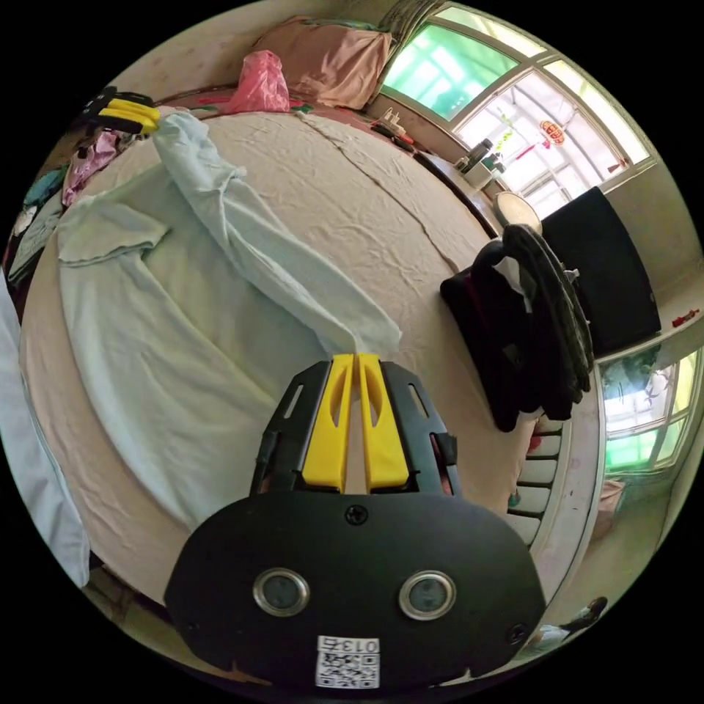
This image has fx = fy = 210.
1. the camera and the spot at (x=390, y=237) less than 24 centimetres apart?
Nope
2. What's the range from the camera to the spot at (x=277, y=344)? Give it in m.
0.189 metres
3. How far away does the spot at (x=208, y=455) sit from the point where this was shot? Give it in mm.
139 millimetres
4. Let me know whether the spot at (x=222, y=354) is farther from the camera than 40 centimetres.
Nope
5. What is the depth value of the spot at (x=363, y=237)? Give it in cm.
28.6 centimetres
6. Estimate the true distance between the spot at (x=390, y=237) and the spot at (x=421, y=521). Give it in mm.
372 millimetres
